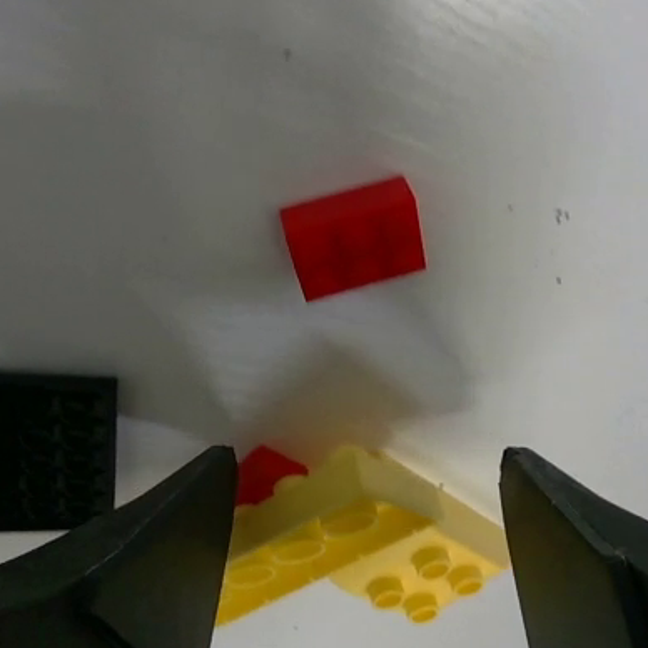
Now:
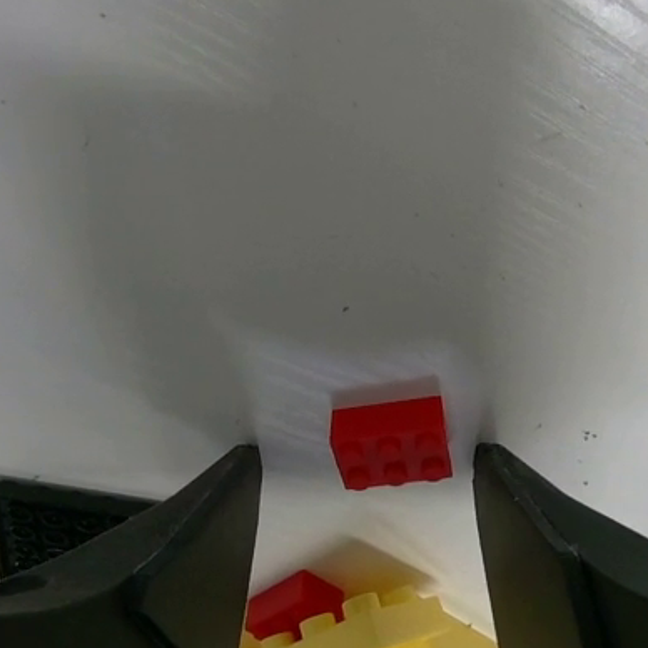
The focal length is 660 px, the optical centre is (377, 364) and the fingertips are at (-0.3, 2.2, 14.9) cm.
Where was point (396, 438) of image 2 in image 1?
[359, 231]
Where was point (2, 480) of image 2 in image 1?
out of view
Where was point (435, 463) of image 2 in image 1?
[407, 254]
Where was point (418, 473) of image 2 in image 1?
[389, 269]
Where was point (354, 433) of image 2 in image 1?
[312, 225]
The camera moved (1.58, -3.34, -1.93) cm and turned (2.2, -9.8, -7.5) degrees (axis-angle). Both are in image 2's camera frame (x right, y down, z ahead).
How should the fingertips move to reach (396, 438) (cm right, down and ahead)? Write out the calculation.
In image 1: (359, 231)
Lens distortion: small
Corrected for the turn = (359, 231) rotated by (-2.2, 9.8, 7.5) degrees = (488, 262)
Shift in y = 262 - 438 = -176 px
Pixels from centre = 262 - 364 = -102 px
Depth = (focal length * move down - pixels from centre * move ahead) / shift = (660 * (-3.34) - (-102) * (-1.93)) / (-176) = (-2204.4 - 196.86) / (-176) = -2401.26 / (-176) = 13.6 cm
Right of the camera = (x - centre x) * depth / focal length = (396 - 377) * 13.6 / 660 = 0.4 cm
Down from the camera = (y - centre y) * depth / focal length = (438 - 364) * 13.6 / 660 = 1.5 cm
From the fingertips = (right, down, depth) - fingertips = (0.4, 1.5, 13.6) - (-0.3, 2.2, 14.9) = (0.7, -0.7, -1.3) cm
Is that point where the fingertips would close? maybe
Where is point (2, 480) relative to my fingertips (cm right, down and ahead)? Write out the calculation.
In image 1: out of view, so can't triangulate
Depth by eye ~ 15.4 cm
Right of the camera ~ -8.9 cm
Down from the camera ~ 2.7 cm
From the fingertips = (right, down, depth) - fingertips = (-8.9, 2.7, 15.4) - (-0.3, 2.2, 14.9) = (-8.6, 0.5, 0.5) cm
Is that point where the fingertips would close? no
